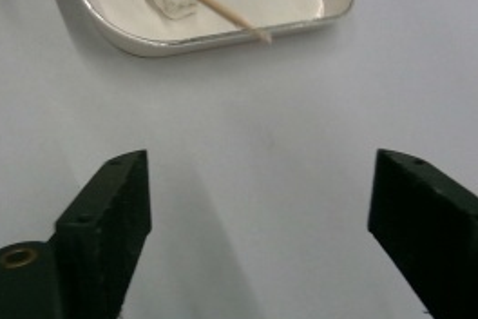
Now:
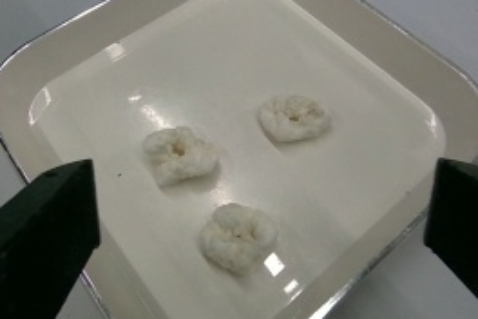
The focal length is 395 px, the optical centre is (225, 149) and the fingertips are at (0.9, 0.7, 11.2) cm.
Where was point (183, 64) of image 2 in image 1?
out of view
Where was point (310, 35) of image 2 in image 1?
out of view
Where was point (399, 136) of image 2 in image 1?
[296, 1]
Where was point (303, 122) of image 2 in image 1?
out of view
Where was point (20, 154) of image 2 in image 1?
out of view
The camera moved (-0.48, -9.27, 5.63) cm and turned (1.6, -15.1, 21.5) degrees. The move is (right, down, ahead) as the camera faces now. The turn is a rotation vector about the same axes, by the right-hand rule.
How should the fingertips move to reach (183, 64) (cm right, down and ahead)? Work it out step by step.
Match in image 1: out of view, so can't triangulate
Estimated depth: about 17.6 cm
Right of the camera = (x - centre x) * depth / focal length = (183 - 225) * 17.6 / 395 = -1.9 cm
Down from the camera = (y - centre y) * depth / focal length = (64 - 149) * 17.6 / 395 = -3.8 cm
Offset = (right, down, depth) - fingertips = (-1.9, -3.8, 17.6) - (0.9, 0.7, 11.2) = (-2.8, -4.5, 6.4) cm
Is that point where the fingertips would close? no
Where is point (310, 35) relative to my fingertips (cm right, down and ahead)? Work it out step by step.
Match in image 1: out of view, so can't triangulate
Estimated depth: about 18.2 cm
Right of the camera = (x - centre x) * depth / focal length = (310 - 225) * 18.2 / 395 = 3.9 cm
Down from the camera = (y - centre y) * depth / focal length = (35 - 149) * 18.2 / 395 = -5.3 cm
Offset = (right, down, depth) - fingertips = (3.9, -5.3, 18.2) - (0.9, 0.7, 11.2) = (3.0, -6.0, 7.0) cm
Is that point where the fingertips would close? no
